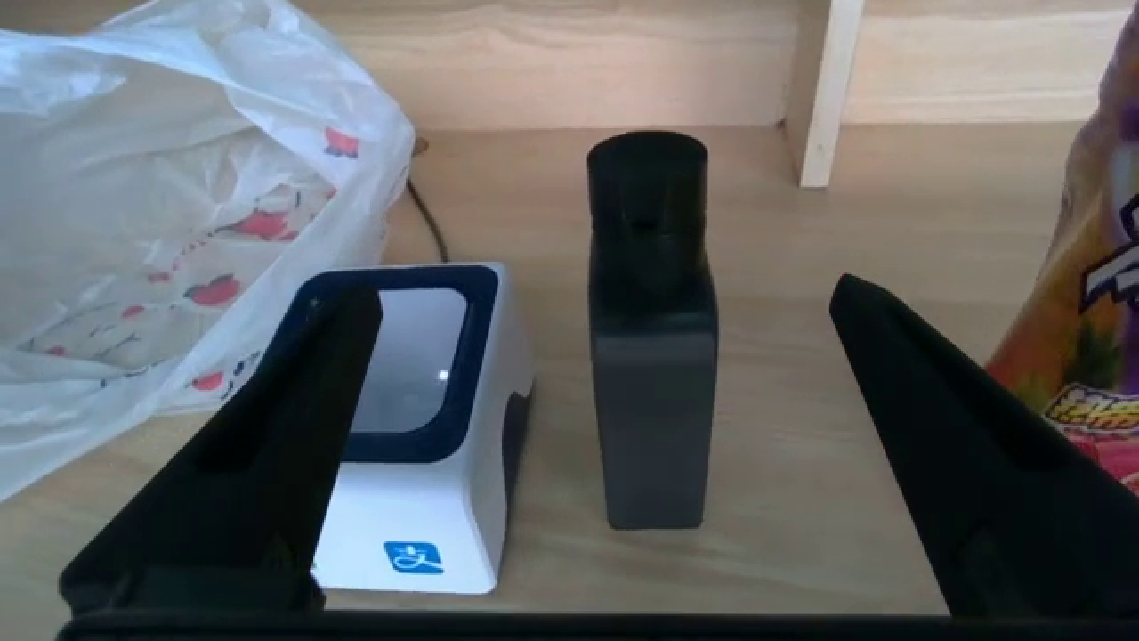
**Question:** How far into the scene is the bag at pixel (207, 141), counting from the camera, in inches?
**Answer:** 18.2 inches

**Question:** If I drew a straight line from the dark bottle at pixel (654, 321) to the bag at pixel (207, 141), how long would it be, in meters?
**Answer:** 0.457 meters

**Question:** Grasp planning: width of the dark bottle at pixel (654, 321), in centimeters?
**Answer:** 3.3 centimeters

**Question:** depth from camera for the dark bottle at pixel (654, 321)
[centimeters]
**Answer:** 15.5 centimeters

